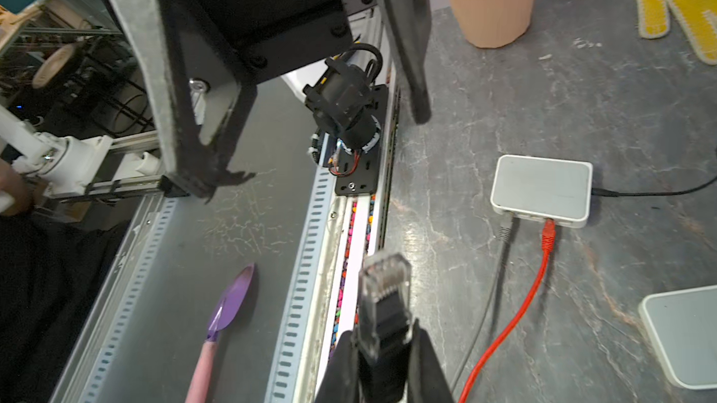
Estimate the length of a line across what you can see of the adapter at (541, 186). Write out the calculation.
True size: about 7.2 cm
Opposite edges: (538, 219), (544, 158)
Size in the image = sqrt((544 - 538)^2 + (219 - 158)^2) = 61 px
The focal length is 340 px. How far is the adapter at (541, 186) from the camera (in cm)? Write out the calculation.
Distance = focal length * true size / size in the image = 340 * 7.2 / 61 = 40.1 cm
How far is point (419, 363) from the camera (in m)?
0.08
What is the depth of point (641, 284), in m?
0.34
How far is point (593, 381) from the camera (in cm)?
32.4
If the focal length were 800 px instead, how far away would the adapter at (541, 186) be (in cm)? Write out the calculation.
Distance = focal length * true size / size in the image = 800 * 7.2 / 61 = 94.4 cm
